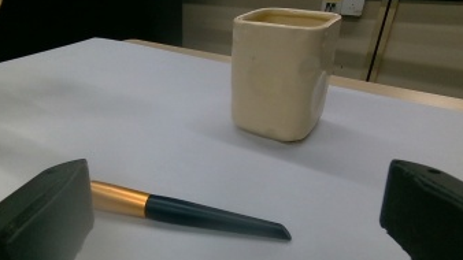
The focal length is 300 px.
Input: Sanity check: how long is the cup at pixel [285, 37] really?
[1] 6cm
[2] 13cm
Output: [2] 13cm
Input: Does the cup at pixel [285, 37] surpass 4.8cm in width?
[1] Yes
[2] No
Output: [1] Yes
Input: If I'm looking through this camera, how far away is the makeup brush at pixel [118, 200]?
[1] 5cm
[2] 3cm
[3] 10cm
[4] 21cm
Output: [4] 21cm
